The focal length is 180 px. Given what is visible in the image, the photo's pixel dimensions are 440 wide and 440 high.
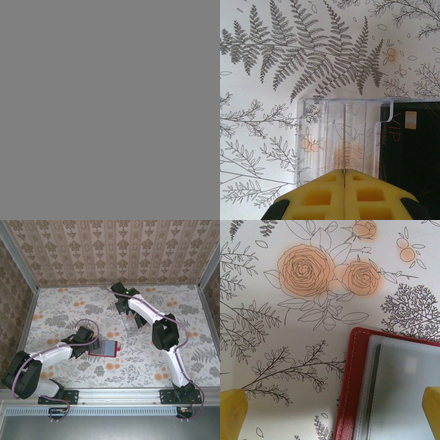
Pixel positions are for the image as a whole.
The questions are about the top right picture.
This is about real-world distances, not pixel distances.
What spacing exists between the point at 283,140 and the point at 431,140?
0.398ft

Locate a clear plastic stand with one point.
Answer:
(326, 137)

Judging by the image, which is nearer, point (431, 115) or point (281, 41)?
point (431, 115)

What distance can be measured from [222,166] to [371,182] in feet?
0.458

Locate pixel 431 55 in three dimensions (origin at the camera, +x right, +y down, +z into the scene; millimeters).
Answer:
(112, -60, 188)

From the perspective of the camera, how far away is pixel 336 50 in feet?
0.567

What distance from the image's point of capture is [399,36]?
0.599 ft

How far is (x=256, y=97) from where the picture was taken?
0.163m

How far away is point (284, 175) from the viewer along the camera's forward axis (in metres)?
0.166

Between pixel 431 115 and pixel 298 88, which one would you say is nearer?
pixel 431 115

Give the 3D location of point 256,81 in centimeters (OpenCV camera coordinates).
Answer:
(-6.5, -2.5, 16.2)

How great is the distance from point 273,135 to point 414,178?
0.392ft

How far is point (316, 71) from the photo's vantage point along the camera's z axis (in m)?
0.170

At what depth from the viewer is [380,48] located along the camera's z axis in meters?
0.179

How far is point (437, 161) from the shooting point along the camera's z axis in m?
0.092

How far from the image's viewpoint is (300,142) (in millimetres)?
168

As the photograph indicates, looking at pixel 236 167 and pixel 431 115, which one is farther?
pixel 236 167

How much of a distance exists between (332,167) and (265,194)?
0.064 m
